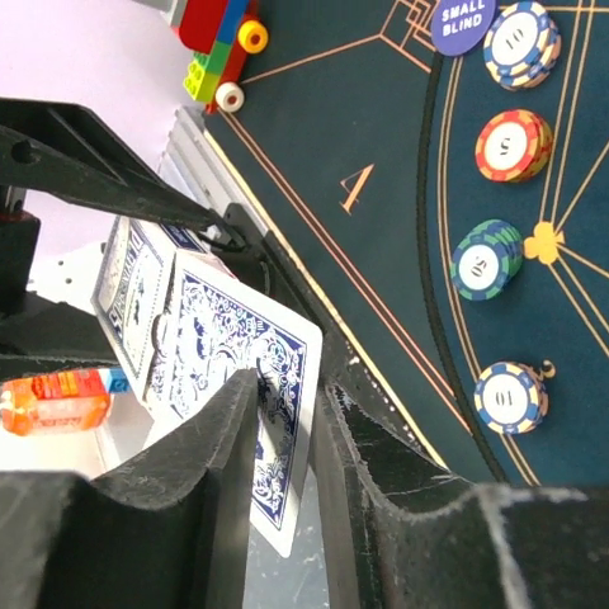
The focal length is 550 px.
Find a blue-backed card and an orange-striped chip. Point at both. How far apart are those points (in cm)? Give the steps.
Blue-backed card: pixel (234, 330), depth ≈ 16.6 cm
Orange-striped chip: pixel (510, 138), depth ≈ 31.4 cm
Offset in the image plane ≈ 17.8 cm
Depth offset = 31.4 − 16.6 = 14.8 cm
Distance = √(offset in the image plane² + depth offset²) = √(17.8² + 14.8²) = 23.1 cm
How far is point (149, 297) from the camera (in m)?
0.215
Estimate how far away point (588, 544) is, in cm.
3.1
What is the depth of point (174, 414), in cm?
19.4
